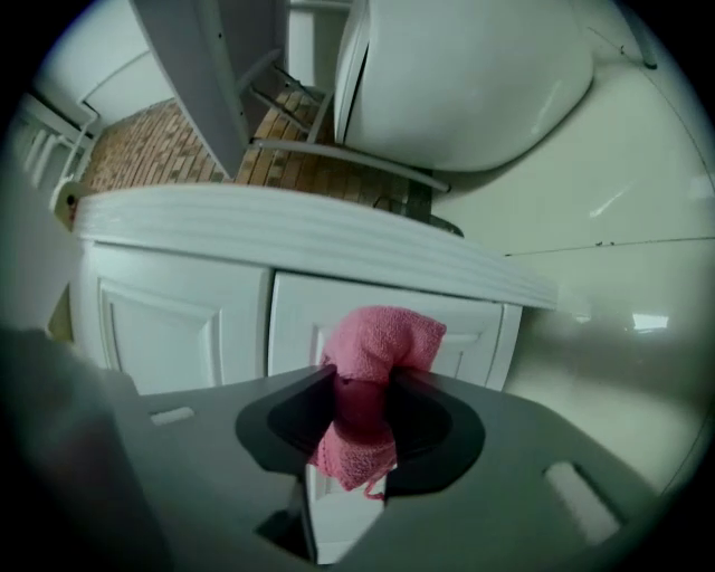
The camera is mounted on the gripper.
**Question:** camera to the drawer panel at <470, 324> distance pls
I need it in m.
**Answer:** 0.141

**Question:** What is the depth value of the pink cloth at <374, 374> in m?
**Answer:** 0.087

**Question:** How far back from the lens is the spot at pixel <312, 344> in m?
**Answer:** 0.109

